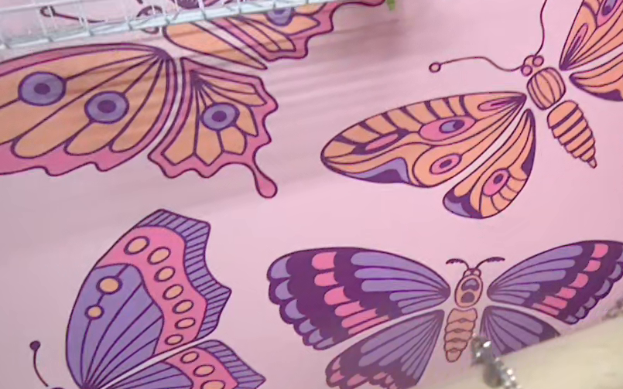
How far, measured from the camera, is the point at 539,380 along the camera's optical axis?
0.301 feet

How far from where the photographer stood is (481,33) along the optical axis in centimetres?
42.1

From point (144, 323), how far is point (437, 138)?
0.267 m

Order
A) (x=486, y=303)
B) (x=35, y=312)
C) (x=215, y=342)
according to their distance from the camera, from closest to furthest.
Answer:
(x=35, y=312) < (x=215, y=342) < (x=486, y=303)

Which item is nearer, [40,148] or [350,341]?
[40,148]

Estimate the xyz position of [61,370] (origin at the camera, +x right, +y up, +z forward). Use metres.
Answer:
(-0.175, -0.123, 0.422)

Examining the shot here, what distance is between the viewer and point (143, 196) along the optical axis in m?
0.407

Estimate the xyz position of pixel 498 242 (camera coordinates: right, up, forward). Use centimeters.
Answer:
(17.8, -4.2, 46.9)

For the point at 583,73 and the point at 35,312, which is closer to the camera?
the point at 35,312

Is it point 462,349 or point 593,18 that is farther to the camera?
point 462,349

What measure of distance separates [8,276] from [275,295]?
0.577 feet

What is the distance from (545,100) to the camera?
17.51 inches

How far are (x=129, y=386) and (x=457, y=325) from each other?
0.282 metres

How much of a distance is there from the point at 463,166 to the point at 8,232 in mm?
333

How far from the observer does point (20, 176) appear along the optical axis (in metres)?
0.394

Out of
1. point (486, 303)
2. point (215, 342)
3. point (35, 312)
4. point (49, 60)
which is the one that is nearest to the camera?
point (49, 60)

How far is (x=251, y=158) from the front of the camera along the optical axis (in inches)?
16.29

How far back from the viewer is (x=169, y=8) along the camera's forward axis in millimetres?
384

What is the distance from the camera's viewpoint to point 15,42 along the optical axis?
11.72 inches

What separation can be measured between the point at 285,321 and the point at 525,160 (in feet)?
0.830

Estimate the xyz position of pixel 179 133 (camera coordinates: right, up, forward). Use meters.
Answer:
(-0.086, 0.037, 0.403)

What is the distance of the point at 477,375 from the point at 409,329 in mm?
391

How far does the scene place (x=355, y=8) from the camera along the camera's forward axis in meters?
0.403
